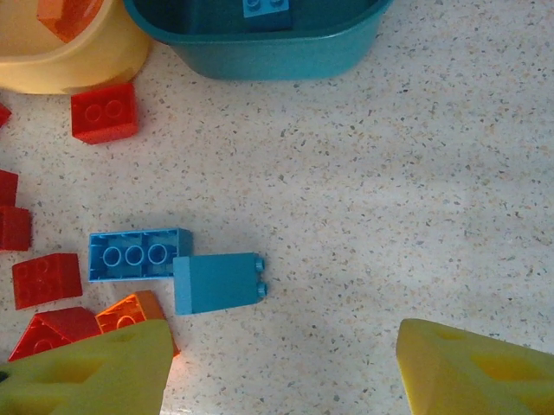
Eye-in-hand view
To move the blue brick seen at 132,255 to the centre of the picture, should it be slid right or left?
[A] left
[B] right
B

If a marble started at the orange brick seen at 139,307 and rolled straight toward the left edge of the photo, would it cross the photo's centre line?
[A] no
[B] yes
A

